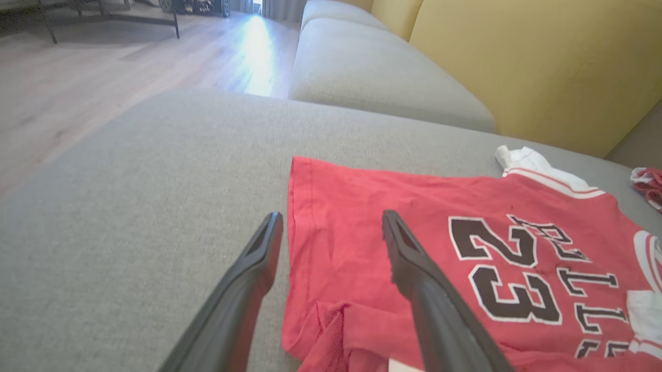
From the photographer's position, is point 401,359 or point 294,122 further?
point 294,122

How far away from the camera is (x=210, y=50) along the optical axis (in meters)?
1.754

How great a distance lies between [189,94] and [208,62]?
4.749 ft

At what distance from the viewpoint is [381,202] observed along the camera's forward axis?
237mm

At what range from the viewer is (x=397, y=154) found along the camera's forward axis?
32.6 cm

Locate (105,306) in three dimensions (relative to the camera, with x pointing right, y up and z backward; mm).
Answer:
(-142, -70, -153)

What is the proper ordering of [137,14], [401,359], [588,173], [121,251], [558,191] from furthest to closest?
1. [137,14]
2. [588,173]
3. [558,191]
4. [121,251]
5. [401,359]

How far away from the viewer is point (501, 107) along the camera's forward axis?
2.349 feet

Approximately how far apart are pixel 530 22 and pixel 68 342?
103.2 cm

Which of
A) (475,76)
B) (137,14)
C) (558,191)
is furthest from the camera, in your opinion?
(137,14)

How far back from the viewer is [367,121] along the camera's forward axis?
400 millimetres

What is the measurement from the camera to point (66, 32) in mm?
1551

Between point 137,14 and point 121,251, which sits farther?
point 137,14

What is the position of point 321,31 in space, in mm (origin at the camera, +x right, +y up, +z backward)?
(-37, 683, -1031)

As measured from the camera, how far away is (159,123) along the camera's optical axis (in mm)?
310

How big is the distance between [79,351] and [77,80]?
154.4cm

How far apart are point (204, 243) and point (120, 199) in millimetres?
91

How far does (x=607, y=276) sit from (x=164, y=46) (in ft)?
7.388

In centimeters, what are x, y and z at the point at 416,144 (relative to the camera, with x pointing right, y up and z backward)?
(12.1, 7.4, -35.8)

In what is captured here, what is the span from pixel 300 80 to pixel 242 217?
1.768 ft

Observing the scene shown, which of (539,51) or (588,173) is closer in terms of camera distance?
(588,173)

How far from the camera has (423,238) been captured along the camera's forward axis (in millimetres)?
220

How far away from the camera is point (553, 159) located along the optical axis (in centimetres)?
41.6
